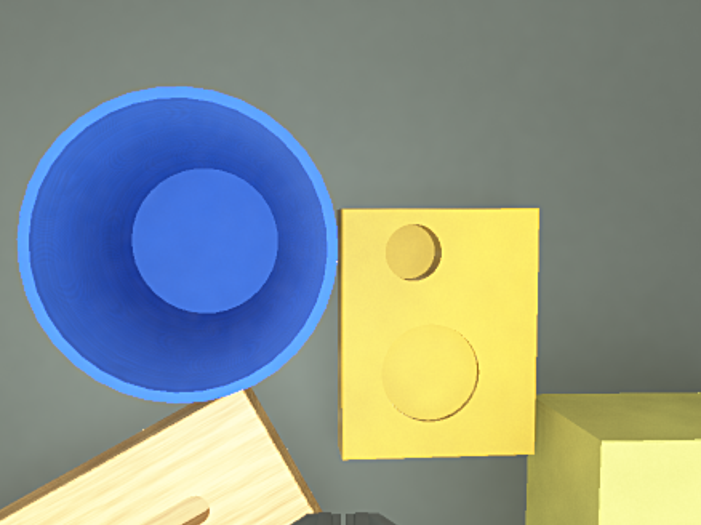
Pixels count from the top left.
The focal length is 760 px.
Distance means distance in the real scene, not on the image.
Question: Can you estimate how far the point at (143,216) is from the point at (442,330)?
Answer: 5in

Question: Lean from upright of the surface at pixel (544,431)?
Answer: 0 degrees

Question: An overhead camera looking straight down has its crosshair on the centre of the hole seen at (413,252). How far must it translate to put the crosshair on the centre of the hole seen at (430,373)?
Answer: 2in

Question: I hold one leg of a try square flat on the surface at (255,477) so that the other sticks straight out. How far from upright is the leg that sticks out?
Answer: 0 degrees

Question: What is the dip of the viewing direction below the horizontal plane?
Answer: 83 degrees

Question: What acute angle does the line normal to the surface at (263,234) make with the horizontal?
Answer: 90 degrees

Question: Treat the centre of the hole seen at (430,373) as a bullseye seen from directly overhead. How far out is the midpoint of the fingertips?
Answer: 2in

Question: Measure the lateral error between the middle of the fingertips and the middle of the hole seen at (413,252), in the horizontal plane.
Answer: 2in

